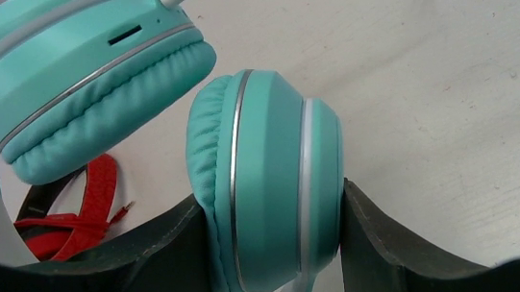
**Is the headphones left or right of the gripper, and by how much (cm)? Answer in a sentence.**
Measured left/right from the fingertips, the headphones sit 6.1cm left.

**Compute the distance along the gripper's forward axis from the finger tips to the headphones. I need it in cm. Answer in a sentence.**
The forward offset of the headphones from the gripper's fingertips along the gripper's axis is 1.9cm.

